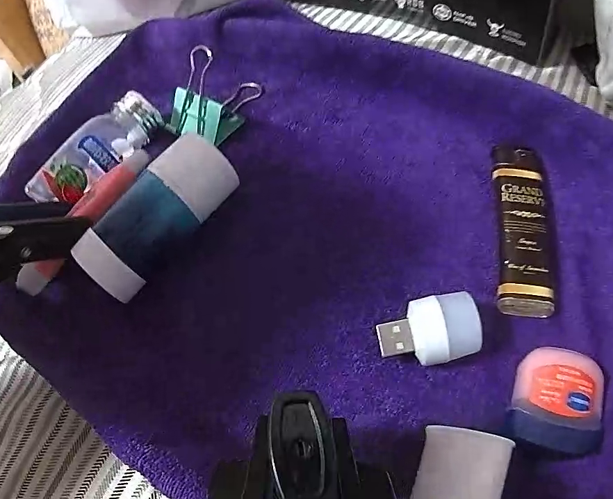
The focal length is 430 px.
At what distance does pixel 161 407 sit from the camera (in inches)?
6.15

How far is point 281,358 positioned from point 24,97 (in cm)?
37.1

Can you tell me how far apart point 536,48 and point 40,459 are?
0.354 metres

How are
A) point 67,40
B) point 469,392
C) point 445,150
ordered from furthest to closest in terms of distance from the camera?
point 67,40
point 445,150
point 469,392

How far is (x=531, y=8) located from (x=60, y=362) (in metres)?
0.306

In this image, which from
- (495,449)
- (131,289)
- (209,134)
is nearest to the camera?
(495,449)

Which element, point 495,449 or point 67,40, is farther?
point 67,40

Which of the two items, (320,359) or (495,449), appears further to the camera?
(320,359)

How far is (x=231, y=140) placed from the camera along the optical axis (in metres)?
0.221

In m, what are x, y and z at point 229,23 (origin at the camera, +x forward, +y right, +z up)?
(0.230, -0.045, 0.138)

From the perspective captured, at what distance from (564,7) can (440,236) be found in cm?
19.8

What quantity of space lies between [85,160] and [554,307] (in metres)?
0.228

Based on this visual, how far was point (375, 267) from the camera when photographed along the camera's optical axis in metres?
0.170

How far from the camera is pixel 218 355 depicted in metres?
0.164

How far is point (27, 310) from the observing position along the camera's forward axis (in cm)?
18.1

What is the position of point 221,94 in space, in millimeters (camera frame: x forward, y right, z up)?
(239, -49, 93)

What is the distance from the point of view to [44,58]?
699 millimetres

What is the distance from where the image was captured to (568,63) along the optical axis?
0.226m

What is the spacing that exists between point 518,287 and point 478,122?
0.085 metres

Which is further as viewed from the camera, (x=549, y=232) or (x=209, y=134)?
(x=209, y=134)

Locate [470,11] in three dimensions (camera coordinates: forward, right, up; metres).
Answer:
(0.222, 0.099, 0.151)

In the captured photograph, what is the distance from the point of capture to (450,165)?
0.616ft

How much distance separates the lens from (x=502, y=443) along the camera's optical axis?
106mm
